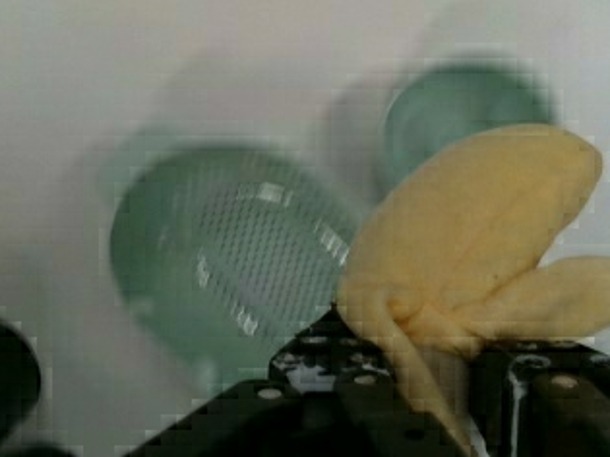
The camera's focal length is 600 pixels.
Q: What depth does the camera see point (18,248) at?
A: 44.0 cm
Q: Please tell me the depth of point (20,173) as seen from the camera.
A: 44.7 cm
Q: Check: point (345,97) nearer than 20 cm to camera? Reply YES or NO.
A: NO
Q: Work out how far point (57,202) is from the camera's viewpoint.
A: 44.6 cm
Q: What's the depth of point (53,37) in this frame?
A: 46.0 cm
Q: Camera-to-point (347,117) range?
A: 47.0 cm
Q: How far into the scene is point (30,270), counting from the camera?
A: 43.7 cm
